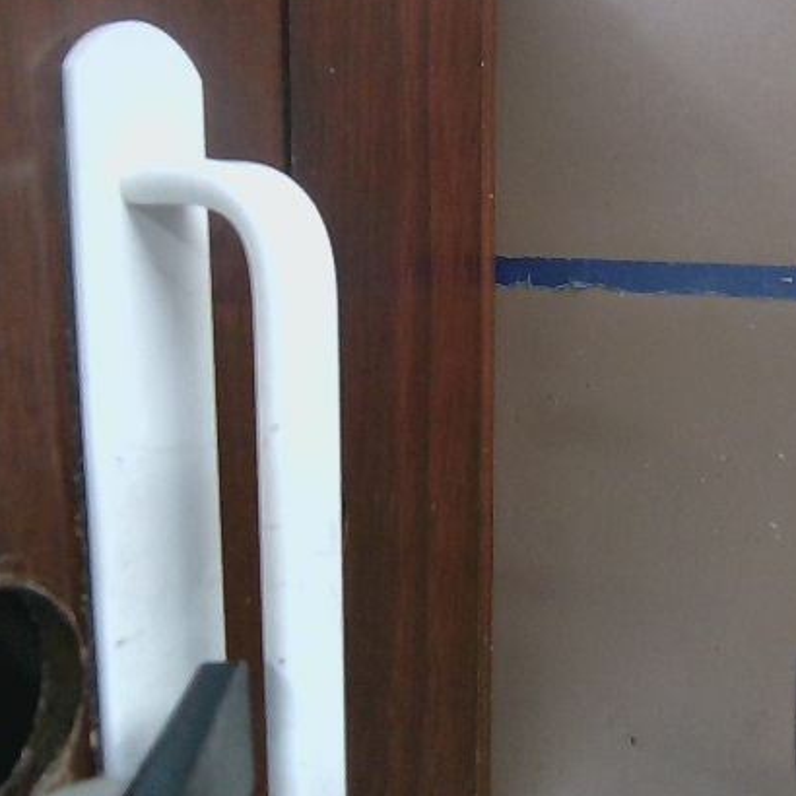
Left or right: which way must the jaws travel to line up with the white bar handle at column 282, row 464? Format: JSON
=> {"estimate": "left"}
